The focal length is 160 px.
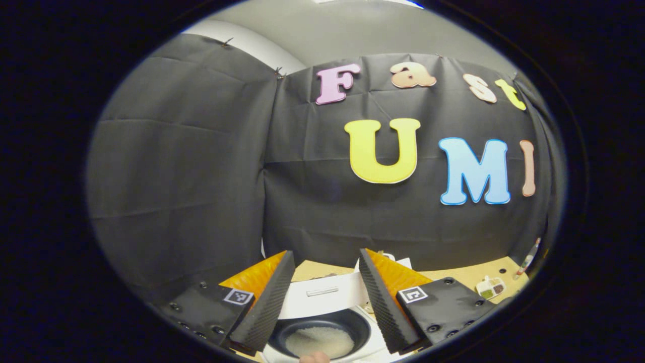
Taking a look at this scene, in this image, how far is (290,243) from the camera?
0.86 m

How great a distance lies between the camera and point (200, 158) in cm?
57.3

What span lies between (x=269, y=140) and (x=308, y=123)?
0.903ft

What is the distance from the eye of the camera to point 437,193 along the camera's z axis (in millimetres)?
552

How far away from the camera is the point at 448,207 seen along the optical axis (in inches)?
20.53

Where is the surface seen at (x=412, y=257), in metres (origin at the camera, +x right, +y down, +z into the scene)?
(0.416, 0.379, 0.590)

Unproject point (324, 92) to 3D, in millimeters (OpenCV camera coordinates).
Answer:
(14, -632, 821)

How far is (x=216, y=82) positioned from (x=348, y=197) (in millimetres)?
993

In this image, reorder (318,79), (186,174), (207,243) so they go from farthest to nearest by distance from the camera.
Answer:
(318,79)
(207,243)
(186,174)

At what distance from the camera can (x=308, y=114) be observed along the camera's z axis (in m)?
0.85

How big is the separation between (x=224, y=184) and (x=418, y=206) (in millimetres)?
906

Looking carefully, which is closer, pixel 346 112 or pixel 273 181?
pixel 346 112

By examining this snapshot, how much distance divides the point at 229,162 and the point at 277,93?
0.70m

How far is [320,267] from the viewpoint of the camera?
72.3cm

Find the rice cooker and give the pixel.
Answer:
[322, 322]

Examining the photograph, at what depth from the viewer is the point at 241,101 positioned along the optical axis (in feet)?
2.40

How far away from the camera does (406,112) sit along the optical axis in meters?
0.61

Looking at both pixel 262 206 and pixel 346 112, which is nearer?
pixel 346 112
